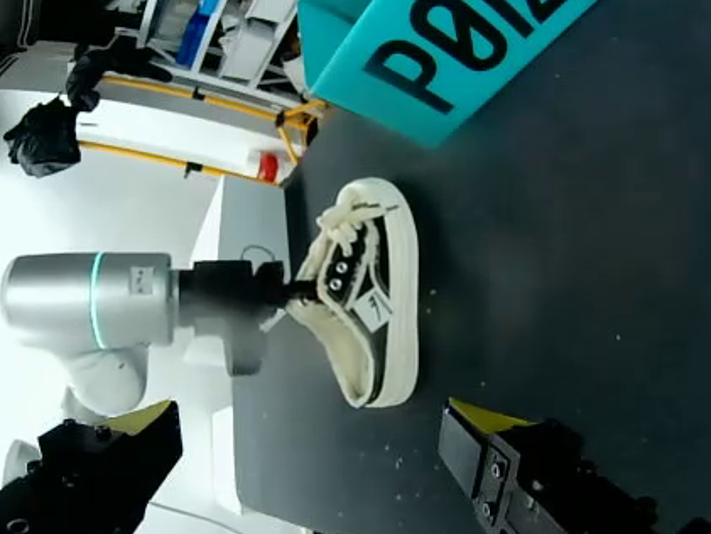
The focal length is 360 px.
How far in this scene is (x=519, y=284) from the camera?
266 millimetres

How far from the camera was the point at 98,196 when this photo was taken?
164.4 centimetres

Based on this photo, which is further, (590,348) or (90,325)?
(90,325)

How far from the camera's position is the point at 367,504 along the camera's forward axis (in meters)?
0.351

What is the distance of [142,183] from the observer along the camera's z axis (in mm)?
1834

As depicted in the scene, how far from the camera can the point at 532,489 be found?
52mm

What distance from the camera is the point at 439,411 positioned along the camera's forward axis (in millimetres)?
305

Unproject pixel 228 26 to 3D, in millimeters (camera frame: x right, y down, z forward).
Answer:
(-728, -1510, 1743)

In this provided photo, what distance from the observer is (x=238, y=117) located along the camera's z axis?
86.65 inches

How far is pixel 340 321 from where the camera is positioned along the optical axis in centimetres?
37.0

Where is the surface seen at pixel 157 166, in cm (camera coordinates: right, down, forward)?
(-122.2, -65.2, 193.8)

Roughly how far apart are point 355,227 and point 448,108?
15.5cm

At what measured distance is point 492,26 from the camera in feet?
0.781

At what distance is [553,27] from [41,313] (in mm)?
537

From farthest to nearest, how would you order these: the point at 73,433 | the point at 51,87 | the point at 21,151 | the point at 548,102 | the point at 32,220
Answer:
the point at 51,87
the point at 32,220
the point at 21,151
the point at 548,102
the point at 73,433

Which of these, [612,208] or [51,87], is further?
[51,87]

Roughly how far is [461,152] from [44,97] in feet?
8.675

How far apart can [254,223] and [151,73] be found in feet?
5.684

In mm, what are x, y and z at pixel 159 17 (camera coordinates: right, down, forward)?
(-1358, -1876, 1855)

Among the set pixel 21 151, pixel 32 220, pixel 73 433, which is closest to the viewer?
pixel 73 433

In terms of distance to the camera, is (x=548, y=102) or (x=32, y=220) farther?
(x=32, y=220)

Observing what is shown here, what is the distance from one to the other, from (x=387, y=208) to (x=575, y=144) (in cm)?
18.8

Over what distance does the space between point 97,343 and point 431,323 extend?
0.329m
